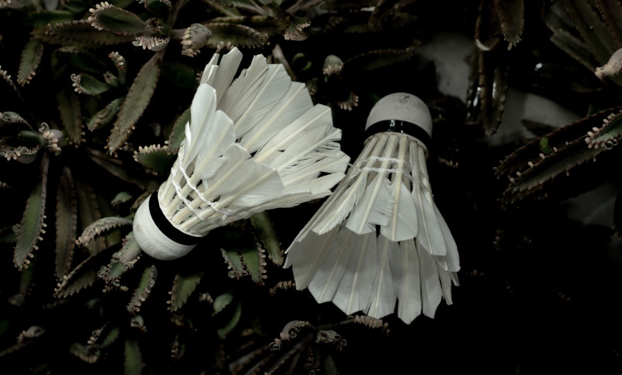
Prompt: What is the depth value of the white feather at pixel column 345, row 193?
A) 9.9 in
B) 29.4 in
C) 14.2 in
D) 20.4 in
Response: A)

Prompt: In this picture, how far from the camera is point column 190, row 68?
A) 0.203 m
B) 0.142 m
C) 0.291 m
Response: C)

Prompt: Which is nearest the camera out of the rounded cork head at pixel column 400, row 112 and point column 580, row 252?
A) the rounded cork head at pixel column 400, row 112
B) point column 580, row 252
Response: A)

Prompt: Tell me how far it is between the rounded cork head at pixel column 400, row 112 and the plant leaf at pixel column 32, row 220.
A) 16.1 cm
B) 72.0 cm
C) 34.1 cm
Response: A)

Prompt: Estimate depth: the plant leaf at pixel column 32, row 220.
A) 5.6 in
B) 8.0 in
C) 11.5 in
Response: C)

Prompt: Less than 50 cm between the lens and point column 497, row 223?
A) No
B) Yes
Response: B)

